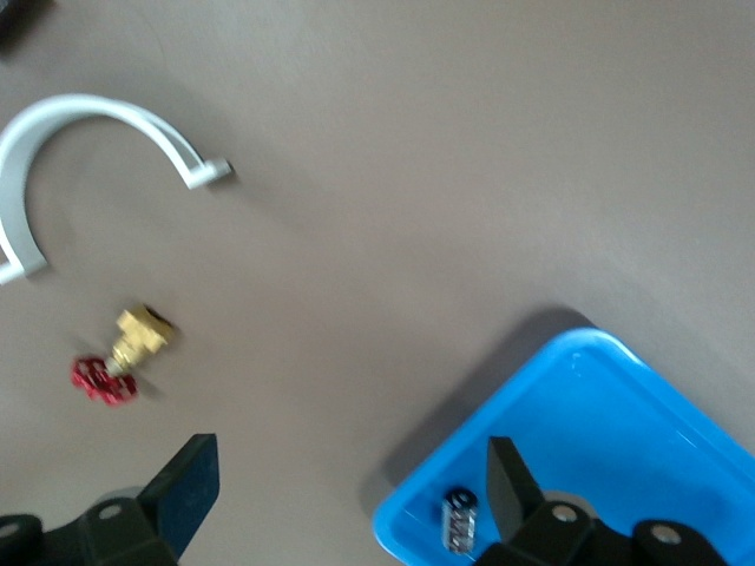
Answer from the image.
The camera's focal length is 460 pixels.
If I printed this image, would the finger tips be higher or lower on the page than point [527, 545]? higher
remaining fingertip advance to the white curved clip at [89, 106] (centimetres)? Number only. 15.9
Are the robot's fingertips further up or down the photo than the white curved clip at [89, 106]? down
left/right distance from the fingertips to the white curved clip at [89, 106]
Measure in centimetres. 18.8 to the left
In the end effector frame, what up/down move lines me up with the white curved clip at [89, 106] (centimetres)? 17.2 up
